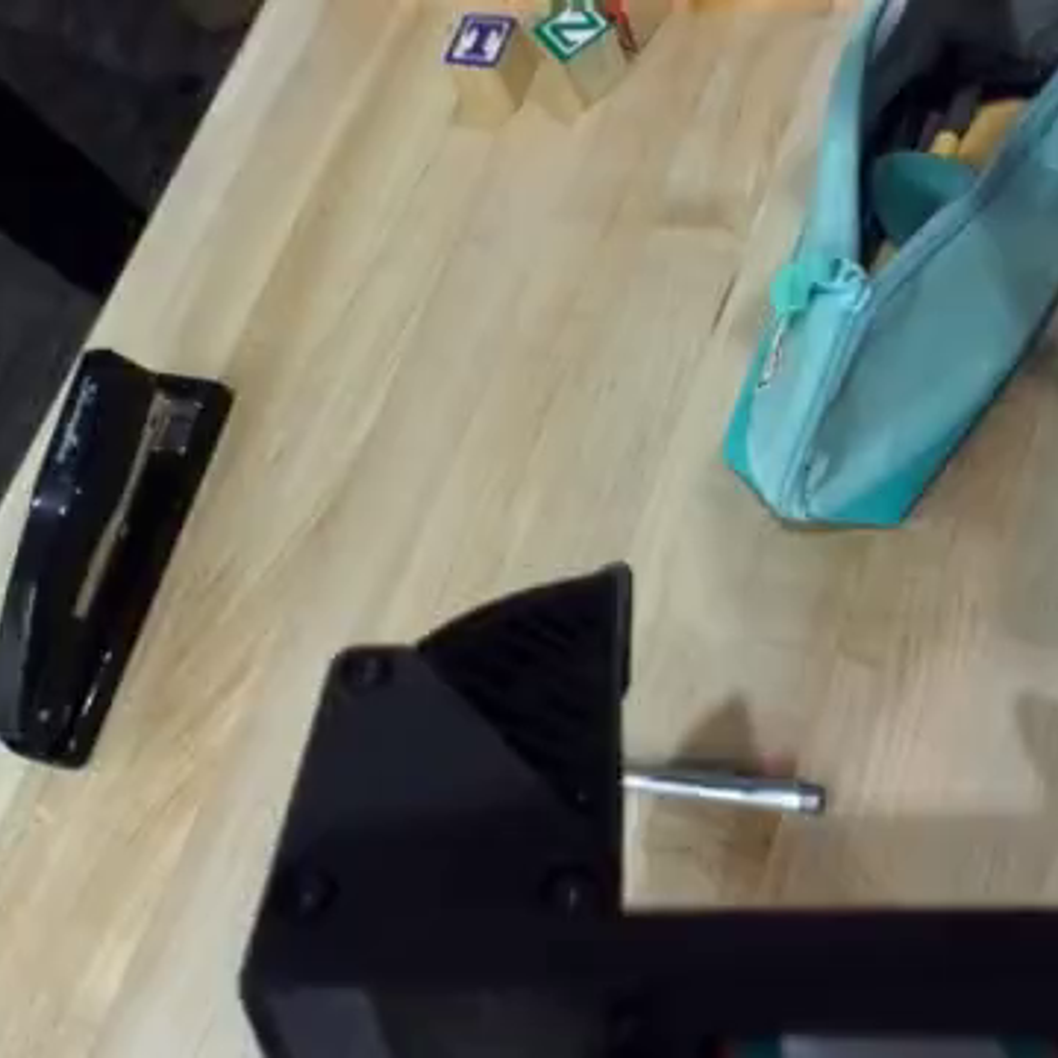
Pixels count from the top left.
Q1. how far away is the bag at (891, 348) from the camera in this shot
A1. Roughly 36 cm.

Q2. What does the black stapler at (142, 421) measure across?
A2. About 6 cm.

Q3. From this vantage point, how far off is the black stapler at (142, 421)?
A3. It's roughly 47 cm from the lens.

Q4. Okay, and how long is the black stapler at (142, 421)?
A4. I'd put the black stapler at (142, 421) at 17 cm.

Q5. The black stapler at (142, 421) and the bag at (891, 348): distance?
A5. Straight line: 32 cm.

